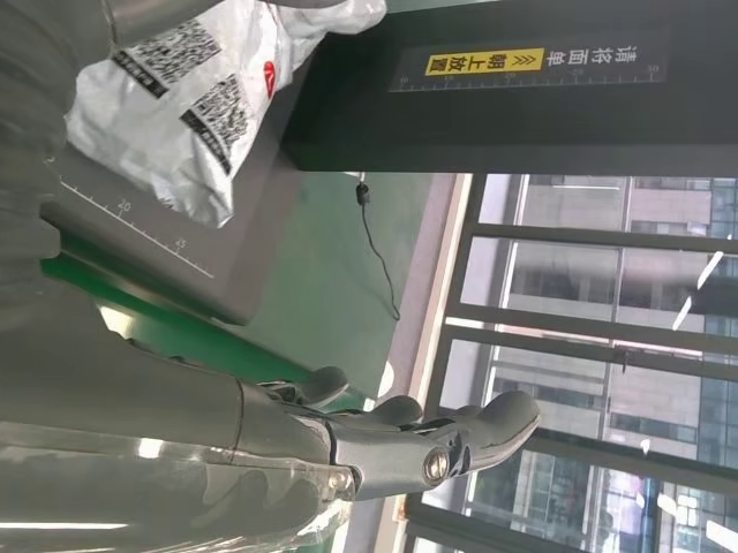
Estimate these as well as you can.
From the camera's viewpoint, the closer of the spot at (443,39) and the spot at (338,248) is the spot at (443,39).
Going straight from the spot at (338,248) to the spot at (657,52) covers 14.1 inches.
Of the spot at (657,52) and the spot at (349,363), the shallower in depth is the spot at (657,52).
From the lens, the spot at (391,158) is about 15.1 inches away.
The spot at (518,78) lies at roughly 13.6 inches from the camera.
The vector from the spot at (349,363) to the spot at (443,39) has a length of 15.8 inches.
